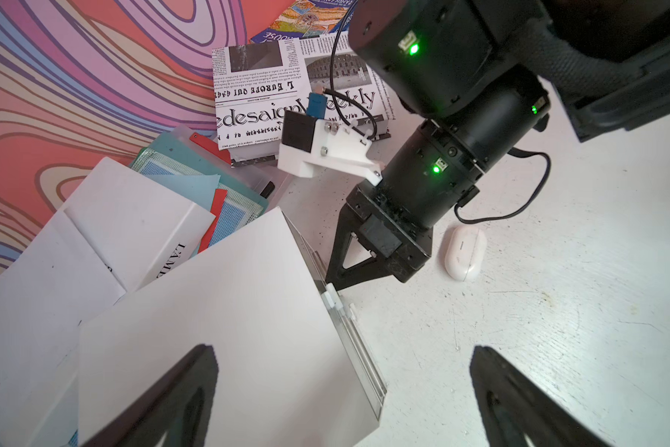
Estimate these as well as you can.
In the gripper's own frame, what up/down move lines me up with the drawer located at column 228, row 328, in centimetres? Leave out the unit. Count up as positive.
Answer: -5.0
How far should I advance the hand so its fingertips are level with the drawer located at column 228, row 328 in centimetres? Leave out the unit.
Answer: 5.7
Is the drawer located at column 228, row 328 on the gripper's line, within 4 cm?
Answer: no
